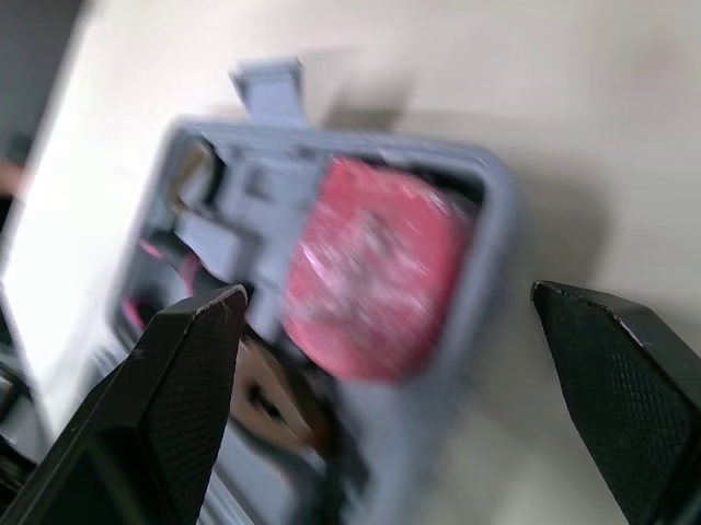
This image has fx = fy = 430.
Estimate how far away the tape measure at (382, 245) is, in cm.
11.1
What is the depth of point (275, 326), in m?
0.15
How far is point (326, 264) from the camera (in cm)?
12.2
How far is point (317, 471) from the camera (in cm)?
12.0
